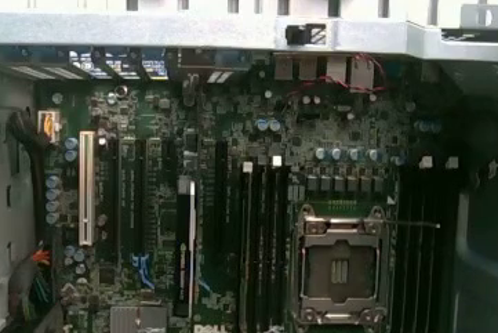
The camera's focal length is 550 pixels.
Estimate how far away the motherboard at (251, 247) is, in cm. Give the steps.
Actual size ≈ 30.6 cm
Edges: (56, 271), (445, 224)
Size in the image = √((445 - 56)² + (271 - 224)²) = 392 px
Distance = focal length × actual size / size in the image = 550 × 30.6 / 392 = 42.9 cm
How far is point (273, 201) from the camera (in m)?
0.420
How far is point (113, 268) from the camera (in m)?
0.425
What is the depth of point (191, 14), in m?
0.262
